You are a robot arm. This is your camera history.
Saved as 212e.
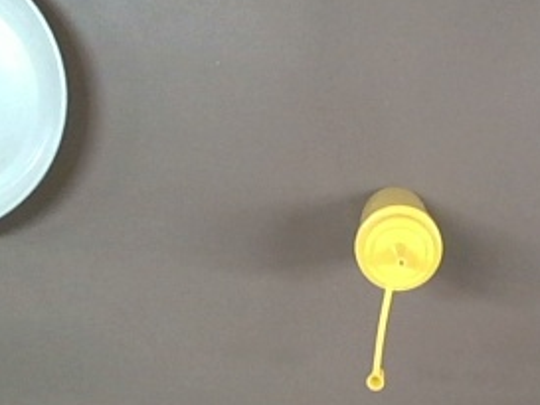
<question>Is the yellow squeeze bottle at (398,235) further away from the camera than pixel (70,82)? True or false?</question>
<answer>False</answer>
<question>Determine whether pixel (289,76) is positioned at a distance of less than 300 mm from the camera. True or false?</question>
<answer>False</answer>
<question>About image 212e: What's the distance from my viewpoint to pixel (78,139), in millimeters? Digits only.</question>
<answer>583</answer>
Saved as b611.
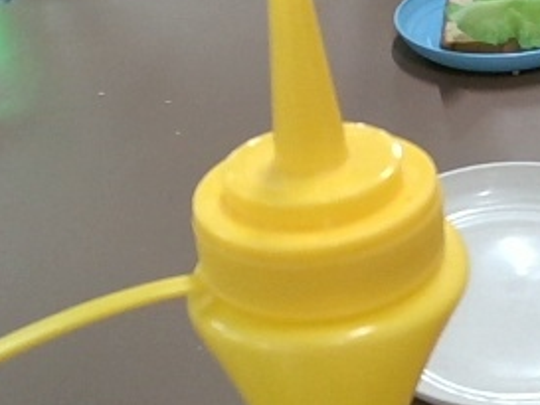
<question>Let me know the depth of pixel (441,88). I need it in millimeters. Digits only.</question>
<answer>629</answer>
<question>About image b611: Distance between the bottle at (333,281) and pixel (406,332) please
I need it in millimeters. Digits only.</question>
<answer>14</answer>
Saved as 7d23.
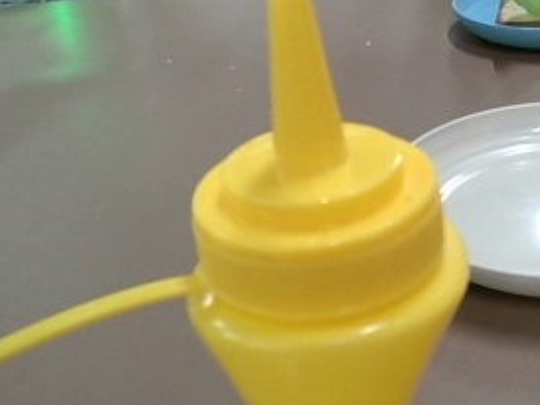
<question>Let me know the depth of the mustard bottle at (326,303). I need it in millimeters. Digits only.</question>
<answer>104</answer>
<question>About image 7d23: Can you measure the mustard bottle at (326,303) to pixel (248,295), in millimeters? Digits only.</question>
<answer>11</answer>
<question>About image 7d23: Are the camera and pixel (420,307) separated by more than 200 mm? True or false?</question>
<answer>False</answer>
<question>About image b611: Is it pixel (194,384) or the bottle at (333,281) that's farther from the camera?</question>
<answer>pixel (194,384)</answer>
